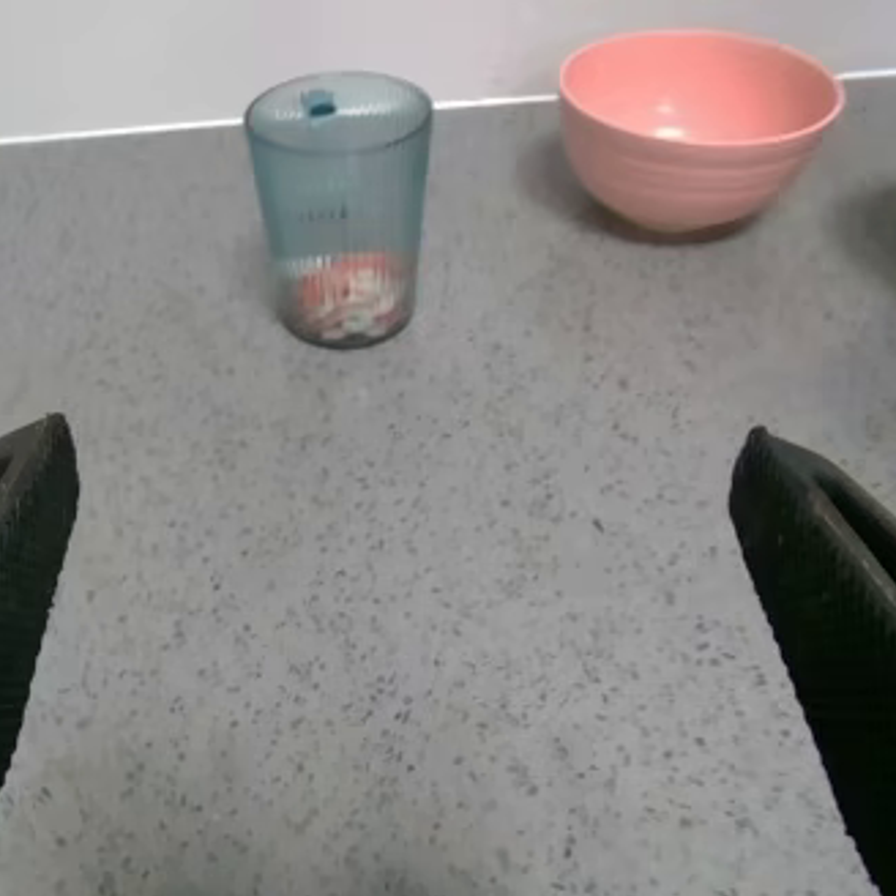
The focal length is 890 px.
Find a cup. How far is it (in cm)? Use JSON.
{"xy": [340, 168], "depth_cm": 37.3}
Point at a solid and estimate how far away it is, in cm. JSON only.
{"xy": [342, 290], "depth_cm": 42.3}
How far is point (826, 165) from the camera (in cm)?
55.4
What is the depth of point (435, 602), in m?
0.339
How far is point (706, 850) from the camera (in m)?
0.269
